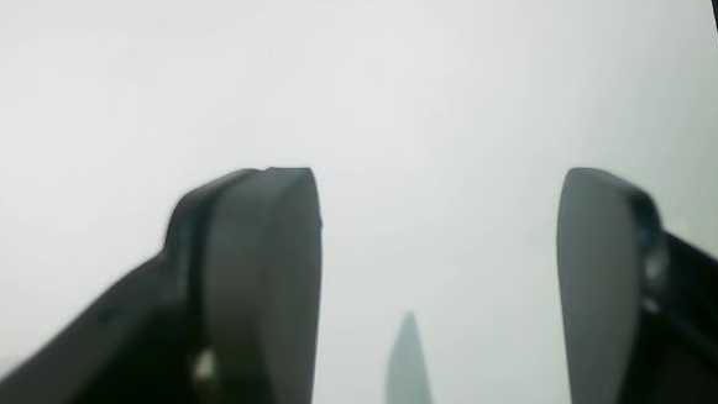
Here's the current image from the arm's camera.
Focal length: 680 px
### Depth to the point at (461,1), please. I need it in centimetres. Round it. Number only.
26

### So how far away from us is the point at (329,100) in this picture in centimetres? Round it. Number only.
23

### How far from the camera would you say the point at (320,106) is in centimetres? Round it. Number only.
23

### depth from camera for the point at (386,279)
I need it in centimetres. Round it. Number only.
23

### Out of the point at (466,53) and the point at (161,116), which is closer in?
point at (161,116)

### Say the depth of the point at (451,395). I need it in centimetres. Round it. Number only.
23

